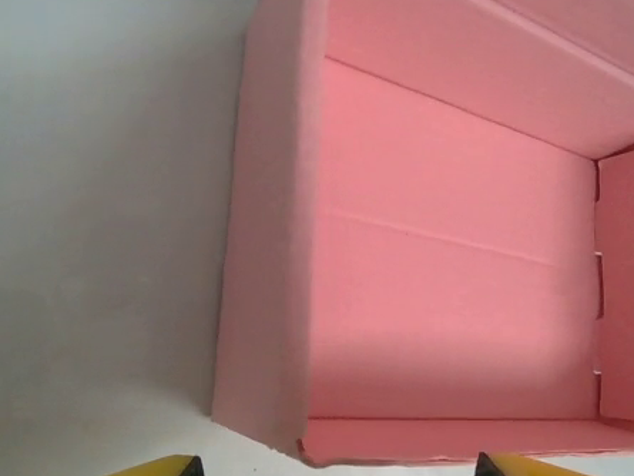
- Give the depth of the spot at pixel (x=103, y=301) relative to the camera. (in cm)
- Close to 12 centimetres.
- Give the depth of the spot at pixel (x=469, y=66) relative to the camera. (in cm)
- Close to 16 centimetres.
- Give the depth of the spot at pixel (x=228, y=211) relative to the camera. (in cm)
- Close to 14 centimetres.
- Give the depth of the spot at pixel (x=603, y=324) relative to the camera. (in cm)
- Close to 21 centimetres.
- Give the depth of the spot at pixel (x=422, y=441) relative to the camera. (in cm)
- Close to 13 centimetres.
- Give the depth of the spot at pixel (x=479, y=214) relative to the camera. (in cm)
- Close to 18 centimetres.
